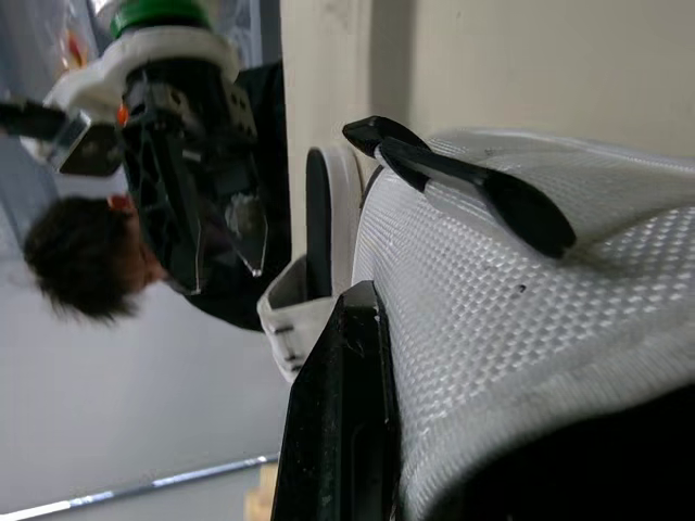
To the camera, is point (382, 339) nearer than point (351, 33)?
Yes

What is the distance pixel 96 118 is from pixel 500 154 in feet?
0.654

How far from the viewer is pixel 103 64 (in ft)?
0.633

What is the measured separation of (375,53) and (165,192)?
166mm

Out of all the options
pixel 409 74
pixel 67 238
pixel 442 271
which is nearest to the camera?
pixel 442 271

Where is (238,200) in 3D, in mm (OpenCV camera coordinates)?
(-59, -33, 229)

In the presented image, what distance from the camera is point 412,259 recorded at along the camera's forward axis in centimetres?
7.5

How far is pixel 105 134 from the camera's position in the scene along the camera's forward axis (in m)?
0.215

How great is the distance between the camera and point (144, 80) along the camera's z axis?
0.185 meters

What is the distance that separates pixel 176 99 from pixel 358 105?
14.7 cm

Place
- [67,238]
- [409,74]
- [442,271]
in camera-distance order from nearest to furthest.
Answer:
[442,271]
[409,74]
[67,238]

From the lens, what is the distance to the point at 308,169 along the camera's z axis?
35.7cm

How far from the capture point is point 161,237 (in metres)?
0.173

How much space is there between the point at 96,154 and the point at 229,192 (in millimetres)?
71

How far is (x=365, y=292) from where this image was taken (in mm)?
84

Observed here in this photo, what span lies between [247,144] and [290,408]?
0.181 m

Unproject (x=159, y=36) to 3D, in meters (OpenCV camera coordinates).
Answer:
(-0.084, -0.100, 0.188)

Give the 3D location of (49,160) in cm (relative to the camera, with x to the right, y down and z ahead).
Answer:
(-14.9, -5.1, 21.1)

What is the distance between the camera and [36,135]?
201 millimetres

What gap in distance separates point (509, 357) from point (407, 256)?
2.8cm

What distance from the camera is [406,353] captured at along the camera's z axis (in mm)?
63

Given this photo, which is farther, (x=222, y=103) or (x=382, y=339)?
(x=222, y=103)

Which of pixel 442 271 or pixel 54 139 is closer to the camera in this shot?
pixel 442 271
